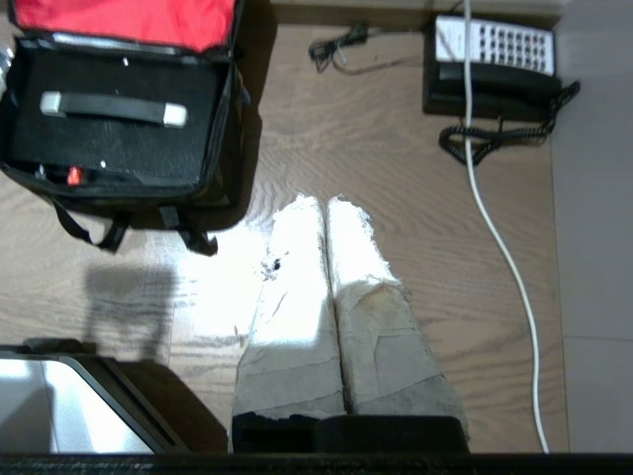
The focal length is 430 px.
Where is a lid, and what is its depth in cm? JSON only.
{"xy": [191, 22], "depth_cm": 58.2}
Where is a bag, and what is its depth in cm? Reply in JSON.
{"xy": [116, 125], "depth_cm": 57.2}
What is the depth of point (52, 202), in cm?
58.3
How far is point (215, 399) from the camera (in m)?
0.657
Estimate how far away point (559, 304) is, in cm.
66.9
